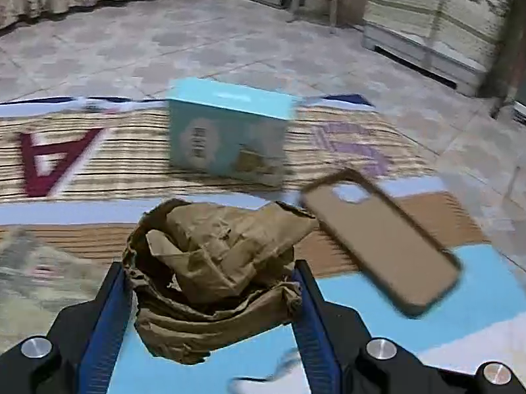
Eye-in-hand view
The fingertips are 11.9 cm off the work surface.
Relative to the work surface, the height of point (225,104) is 6.7 cm.
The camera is 22.6 cm above the work surface.
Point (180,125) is 4.1 cm above the work surface.
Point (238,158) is 2.1 cm above the work surface.
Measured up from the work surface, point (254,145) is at 3.7 cm.
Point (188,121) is 4.7 cm above the work surface.
